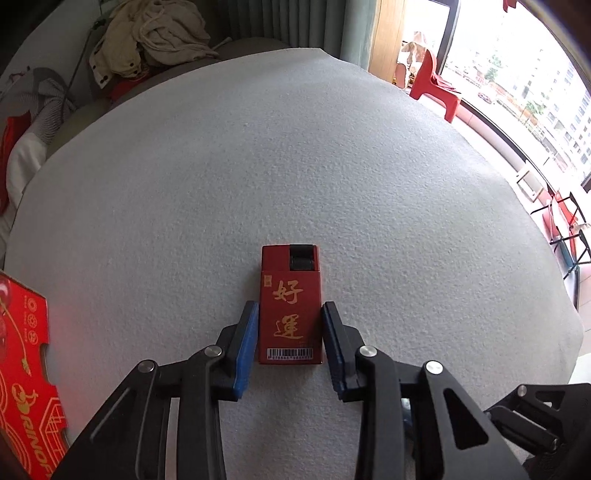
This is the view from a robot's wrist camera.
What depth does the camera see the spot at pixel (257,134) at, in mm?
The spot at pixel (257,134) sits about 200 millimetres away.

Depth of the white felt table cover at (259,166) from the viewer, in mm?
179 millimetres.

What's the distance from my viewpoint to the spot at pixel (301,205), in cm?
16.1 centimetres, roughly.

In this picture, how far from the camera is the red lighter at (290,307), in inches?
Estimated at 4.5 inches.

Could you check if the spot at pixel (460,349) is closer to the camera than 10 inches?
Yes.

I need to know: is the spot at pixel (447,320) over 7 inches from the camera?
No.

